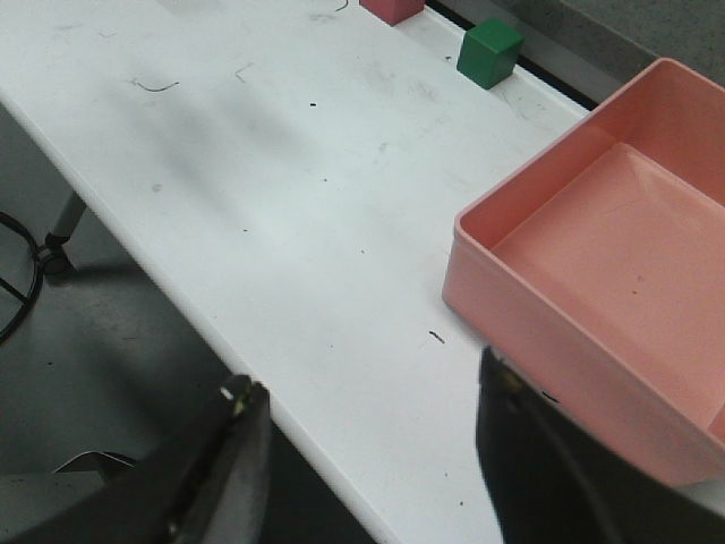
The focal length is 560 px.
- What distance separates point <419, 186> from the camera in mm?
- Around 549 millimetres.
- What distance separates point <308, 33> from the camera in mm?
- Around 668 millimetres.
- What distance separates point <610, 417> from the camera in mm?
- Around 391 millimetres.
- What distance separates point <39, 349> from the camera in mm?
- Around 1233 millimetres.
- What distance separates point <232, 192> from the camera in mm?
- Around 523 millimetres.
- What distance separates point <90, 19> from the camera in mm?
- Around 642 millimetres.
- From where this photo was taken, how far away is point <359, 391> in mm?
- Around 426 millimetres.
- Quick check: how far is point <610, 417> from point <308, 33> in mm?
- Around 524 millimetres.
